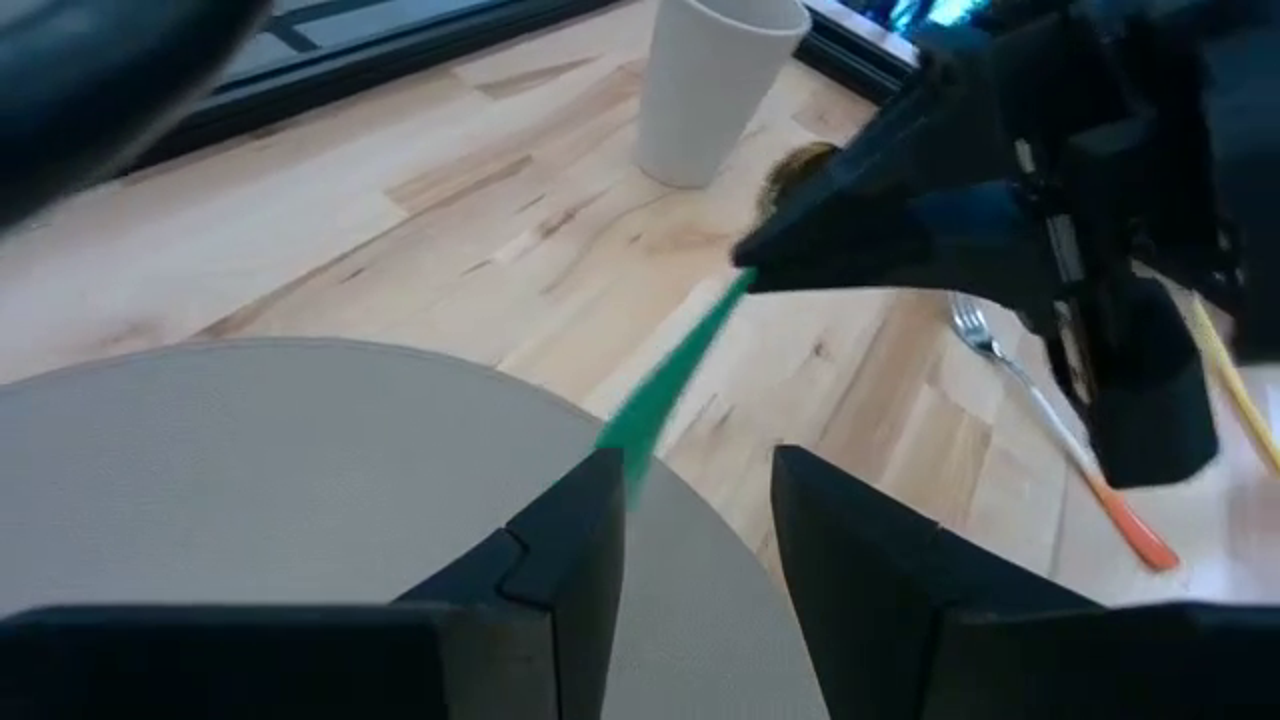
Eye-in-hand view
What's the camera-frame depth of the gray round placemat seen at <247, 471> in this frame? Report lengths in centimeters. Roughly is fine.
23 cm
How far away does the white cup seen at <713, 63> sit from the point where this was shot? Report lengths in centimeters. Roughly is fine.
34 cm
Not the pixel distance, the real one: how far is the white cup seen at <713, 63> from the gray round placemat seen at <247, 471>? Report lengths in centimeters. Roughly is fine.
29 cm
